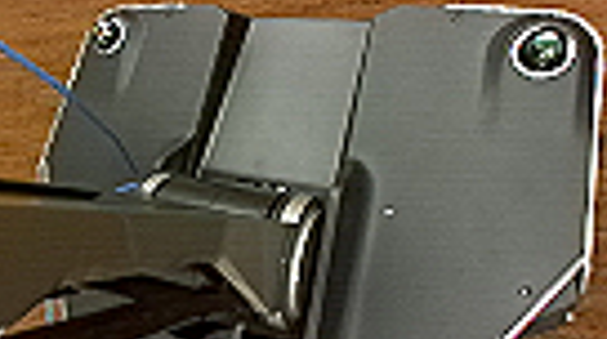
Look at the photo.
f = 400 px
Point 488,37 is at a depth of 430 millimetres.
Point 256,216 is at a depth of 347 millimetres.
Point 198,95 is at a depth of 508 millimetres.
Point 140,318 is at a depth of 225 millimetres.
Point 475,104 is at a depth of 418 millimetres.
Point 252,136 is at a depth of 507 millimetres.
